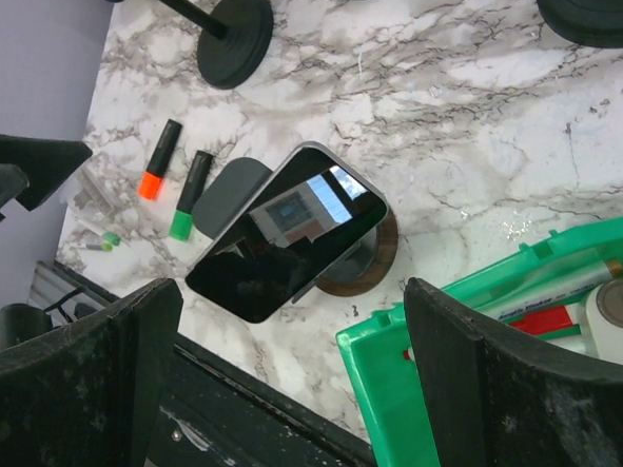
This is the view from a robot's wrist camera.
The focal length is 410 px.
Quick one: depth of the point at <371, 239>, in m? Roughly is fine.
0.32 m
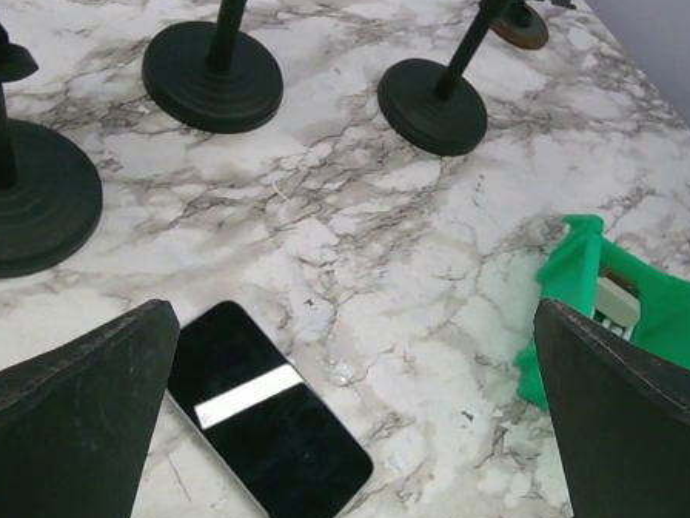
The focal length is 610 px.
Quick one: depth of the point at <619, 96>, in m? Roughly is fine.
0.72 m
